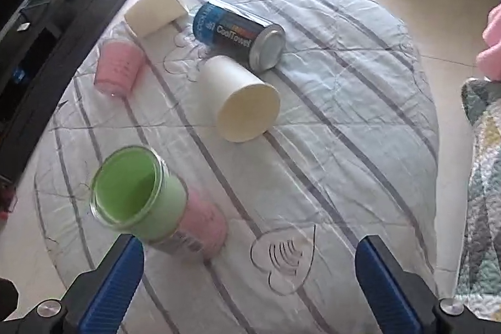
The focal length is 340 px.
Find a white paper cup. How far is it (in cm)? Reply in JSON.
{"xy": [246, 105], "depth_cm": 33.8}
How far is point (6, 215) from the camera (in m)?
1.419
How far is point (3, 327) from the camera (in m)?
0.067
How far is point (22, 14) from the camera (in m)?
1.538
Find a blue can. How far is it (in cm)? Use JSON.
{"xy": [237, 33], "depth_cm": 37.7}
